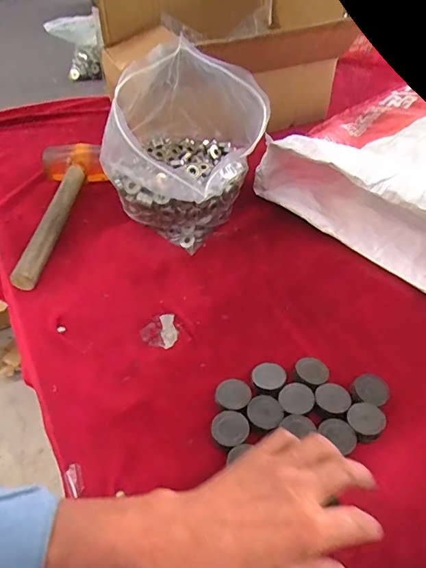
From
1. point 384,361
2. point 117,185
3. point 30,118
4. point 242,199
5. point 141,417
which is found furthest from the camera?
point 30,118

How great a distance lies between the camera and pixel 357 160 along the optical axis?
552 mm

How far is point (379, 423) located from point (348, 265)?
0.225 m

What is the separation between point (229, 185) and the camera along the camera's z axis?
56.6 centimetres

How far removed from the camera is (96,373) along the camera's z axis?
453 millimetres

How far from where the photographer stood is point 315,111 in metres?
0.837

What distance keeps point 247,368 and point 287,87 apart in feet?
1.682

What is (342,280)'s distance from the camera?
55.2 cm

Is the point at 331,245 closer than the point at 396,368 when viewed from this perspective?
No

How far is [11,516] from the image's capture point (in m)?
0.285

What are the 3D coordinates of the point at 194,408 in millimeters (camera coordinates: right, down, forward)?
(-17, 119, 421)

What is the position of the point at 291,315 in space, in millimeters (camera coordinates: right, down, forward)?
(92, 36, 515)

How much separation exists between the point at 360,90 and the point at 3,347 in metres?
1.221

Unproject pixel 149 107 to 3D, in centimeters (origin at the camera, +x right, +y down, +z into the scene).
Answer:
(-8.1, -22.6, 56.4)

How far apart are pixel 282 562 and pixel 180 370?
0.217 meters

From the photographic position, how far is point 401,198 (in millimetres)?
504

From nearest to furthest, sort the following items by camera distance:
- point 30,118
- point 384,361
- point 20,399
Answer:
1. point 384,361
2. point 30,118
3. point 20,399

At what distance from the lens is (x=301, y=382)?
0.427 m

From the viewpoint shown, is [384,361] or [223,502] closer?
[223,502]

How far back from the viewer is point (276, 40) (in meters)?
0.648

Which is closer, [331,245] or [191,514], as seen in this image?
[191,514]

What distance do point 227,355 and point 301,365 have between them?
3.05 inches

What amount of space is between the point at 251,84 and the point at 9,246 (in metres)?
0.413
